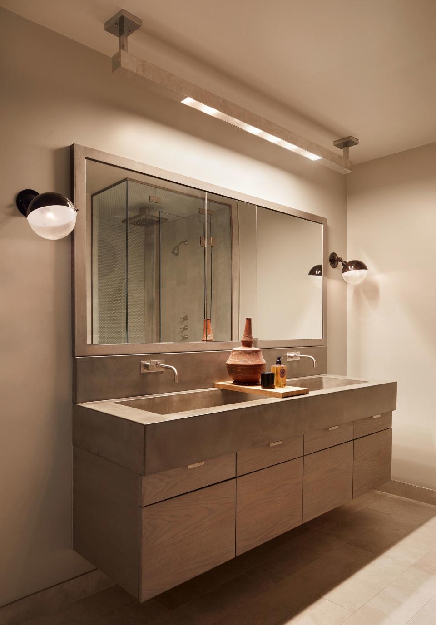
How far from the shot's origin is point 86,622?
1793 mm

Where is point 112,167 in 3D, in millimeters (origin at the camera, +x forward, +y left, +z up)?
(2096, 496, 680)

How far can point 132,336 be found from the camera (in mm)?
2133

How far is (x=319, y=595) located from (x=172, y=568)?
81 cm

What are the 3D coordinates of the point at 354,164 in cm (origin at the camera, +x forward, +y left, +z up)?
(361, -110, 120)

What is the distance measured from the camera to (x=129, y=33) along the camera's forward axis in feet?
6.29

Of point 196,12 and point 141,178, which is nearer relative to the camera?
point 196,12

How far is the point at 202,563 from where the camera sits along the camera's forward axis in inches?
68.5

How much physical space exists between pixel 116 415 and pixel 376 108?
230cm

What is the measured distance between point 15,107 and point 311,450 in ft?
6.78

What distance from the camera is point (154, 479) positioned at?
1586mm

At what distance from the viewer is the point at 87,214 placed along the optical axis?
1.99 m

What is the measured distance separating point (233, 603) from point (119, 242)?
169cm

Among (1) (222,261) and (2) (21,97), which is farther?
(1) (222,261)

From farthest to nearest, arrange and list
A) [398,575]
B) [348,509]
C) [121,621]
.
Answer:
[348,509] > [398,575] > [121,621]

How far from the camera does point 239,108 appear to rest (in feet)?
7.44

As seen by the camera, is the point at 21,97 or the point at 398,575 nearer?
the point at 21,97

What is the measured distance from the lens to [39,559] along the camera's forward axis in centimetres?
185

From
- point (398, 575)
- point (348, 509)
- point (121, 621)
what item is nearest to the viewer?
point (121, 621)

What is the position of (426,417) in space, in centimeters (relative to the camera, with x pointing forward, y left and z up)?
(315, -147, -74)

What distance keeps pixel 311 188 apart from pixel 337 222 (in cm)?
41

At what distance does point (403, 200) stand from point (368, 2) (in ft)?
5.72

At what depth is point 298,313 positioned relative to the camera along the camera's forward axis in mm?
3119
